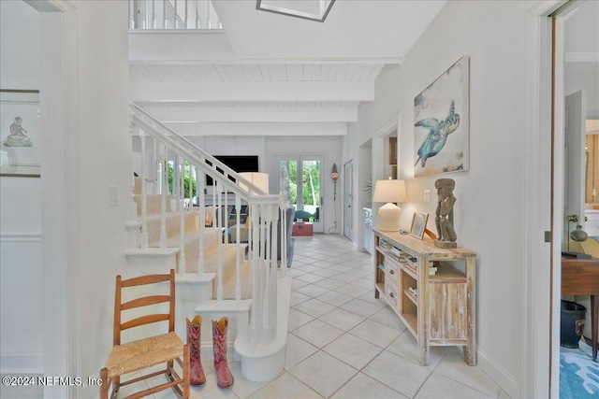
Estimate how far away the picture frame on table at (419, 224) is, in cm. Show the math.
Edge pixels: (421, 212), (416, 238)
Real span ≈ 25.0 cm
Span in the image = √((421 − 416)² + (238 − 212)²) = 26 px
Focal length ≈ 260 px
Distance from the camera = focal length × real span / span in the image = 260 × 25.0 / 26 = 250.0 cm
